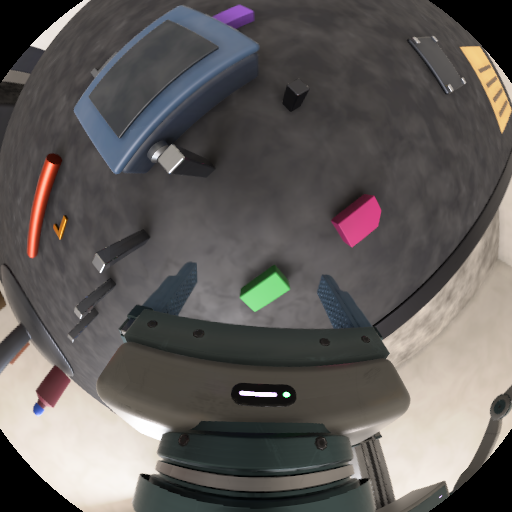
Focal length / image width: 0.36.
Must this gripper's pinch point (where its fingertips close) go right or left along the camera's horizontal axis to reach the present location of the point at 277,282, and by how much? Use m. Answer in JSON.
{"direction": "right", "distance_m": 0.022}

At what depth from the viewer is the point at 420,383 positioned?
118.5 centimetres

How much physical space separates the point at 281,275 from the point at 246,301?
0.171ft

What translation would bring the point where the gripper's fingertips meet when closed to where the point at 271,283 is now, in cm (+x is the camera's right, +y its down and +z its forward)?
(1.5, 1.1, 4.6)

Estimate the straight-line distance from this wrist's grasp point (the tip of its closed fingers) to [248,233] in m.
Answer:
0.07

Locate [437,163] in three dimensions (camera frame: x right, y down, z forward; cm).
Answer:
(27.6, -14.1, 16.0)

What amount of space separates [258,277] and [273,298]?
0.102 feet

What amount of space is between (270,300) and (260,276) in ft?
0.10

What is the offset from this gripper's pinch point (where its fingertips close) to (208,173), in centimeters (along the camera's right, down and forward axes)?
(-5.2, -10.6, 1.4)

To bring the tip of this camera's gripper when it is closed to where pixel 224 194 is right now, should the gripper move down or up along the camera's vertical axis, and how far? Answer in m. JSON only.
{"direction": "up", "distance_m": 0.088}

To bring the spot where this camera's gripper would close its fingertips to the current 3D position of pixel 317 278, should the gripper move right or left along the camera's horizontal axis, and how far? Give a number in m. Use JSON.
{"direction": "right", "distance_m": 0.077}

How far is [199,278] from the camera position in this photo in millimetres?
234

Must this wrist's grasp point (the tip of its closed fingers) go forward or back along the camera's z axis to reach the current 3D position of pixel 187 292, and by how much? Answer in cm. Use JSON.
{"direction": "back", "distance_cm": 2.5}

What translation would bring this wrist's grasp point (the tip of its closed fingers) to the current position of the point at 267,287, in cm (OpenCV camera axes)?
(1.1, 1.6, 4.8)

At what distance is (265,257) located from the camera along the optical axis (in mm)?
221

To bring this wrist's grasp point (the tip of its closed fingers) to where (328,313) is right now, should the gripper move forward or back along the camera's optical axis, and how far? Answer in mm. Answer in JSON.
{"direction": "back", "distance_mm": 29}

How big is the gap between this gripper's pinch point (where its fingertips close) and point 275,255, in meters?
0.06

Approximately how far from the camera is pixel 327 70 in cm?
13.1

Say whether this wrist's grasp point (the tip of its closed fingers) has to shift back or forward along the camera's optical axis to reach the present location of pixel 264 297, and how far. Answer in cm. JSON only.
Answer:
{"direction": "forward", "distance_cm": 5.3}

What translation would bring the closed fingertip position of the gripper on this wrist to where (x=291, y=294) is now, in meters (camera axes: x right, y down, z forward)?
(0.044, 0.031, 0.077)
